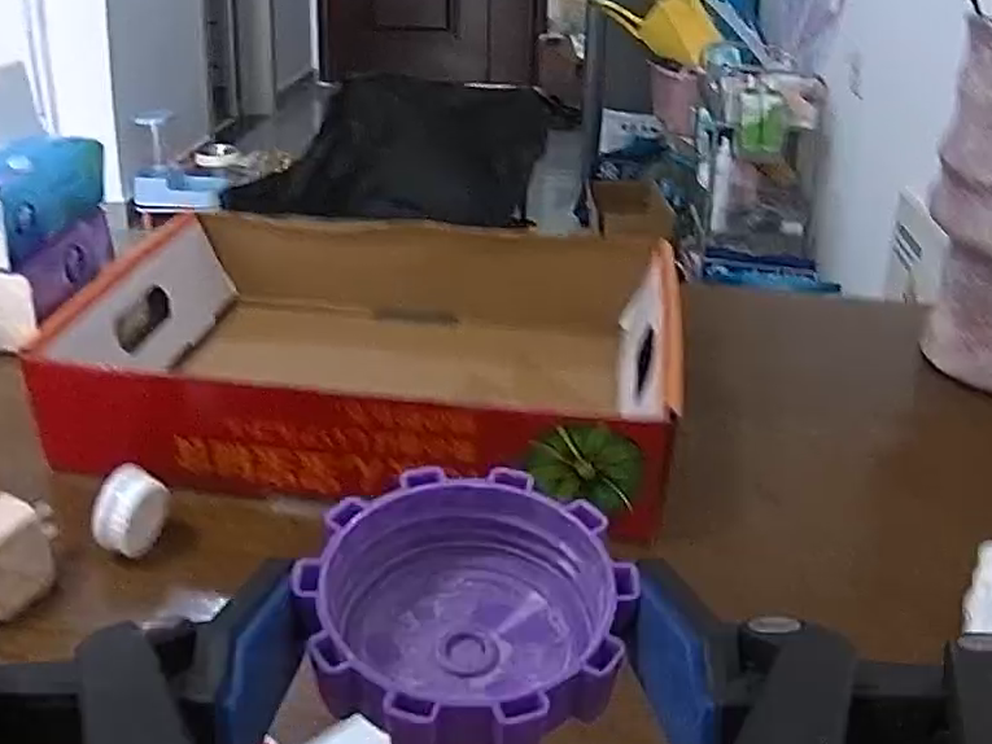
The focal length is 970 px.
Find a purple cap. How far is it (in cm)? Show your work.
Position in the image: (472, 630)
Opposite edges: (309, 618), (626, 618)
Span in pixels = 626 - 309 = 317 px
Physical span ≈ 4.3 cm
Depth = focal length * physical span / span in pixels = 970 * 4.3 / 317 = 13.2 cm
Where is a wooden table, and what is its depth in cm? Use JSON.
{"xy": [829, 507], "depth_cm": 47.4}
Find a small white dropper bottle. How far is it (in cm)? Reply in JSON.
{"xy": [991, 585], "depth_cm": 37.6}
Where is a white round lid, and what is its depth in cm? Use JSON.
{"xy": [131, 510], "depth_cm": 41.2}
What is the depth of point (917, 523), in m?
0.458
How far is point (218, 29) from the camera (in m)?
3.671
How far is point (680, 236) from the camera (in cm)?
235.9
